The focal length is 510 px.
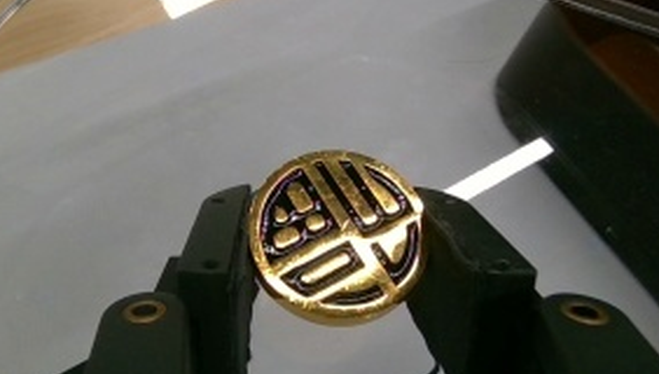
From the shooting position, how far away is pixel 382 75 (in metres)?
0.286

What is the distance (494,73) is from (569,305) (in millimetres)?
248

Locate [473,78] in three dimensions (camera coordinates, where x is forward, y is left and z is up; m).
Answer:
(0.295, -0.080, 0.061)

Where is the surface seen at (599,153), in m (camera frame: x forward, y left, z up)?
(0.234, -0.118, 0.015)

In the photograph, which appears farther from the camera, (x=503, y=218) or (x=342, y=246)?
(x=503, y=218)

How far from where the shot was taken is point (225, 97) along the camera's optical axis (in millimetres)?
262

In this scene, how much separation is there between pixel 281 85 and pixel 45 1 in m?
0.152

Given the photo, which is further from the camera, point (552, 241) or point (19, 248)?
point (552, 241)

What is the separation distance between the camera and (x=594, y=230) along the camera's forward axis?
25.2cm

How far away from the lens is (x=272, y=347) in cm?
20.5

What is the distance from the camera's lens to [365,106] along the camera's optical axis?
274 mm

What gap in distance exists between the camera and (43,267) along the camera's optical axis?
205 mm

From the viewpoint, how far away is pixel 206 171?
23.9cm

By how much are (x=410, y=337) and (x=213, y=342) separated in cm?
15.8

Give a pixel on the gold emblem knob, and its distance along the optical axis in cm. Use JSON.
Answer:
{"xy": [335, 234], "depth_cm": 9.2}

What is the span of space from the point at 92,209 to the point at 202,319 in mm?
173

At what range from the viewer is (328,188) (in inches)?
3.81
